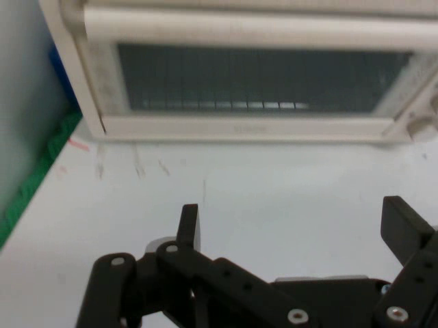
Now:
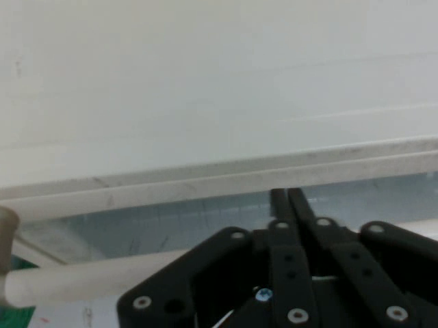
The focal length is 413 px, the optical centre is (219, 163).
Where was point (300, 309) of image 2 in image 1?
on the gripper
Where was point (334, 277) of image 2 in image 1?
on the gripper
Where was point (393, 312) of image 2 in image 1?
on the gripper
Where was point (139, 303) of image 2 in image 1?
on the gripper
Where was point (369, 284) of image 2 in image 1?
on the gripper
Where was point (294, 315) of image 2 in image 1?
on the gripper
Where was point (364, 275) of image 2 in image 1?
on the gripper
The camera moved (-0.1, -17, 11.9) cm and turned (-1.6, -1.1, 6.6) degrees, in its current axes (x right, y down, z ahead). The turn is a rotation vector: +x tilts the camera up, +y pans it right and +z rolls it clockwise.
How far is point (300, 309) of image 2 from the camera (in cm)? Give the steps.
In image 1: it moves with the camera, so can't triangulate
Depth by eye ≈ 9.5 cm
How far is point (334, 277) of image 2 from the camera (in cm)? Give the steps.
In image 1: it moves with the camera, so can't triangulate
Depth by eye ≈ 11.9 cm
